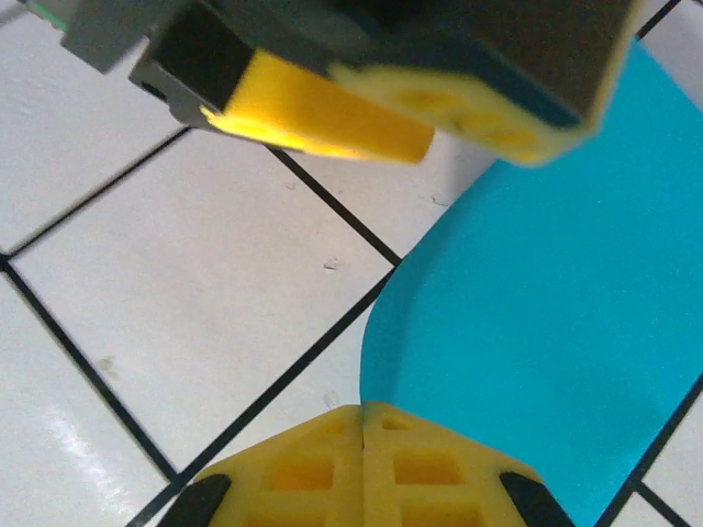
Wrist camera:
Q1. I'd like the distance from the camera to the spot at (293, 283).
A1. 152 mm.

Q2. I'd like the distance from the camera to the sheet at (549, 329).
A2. 144 mm.

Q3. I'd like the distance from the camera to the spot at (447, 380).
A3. 139 mm.

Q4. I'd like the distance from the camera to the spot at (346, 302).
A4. 151 mm.

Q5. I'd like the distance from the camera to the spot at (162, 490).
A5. 130 mm.

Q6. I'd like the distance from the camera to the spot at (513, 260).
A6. 150 mm.

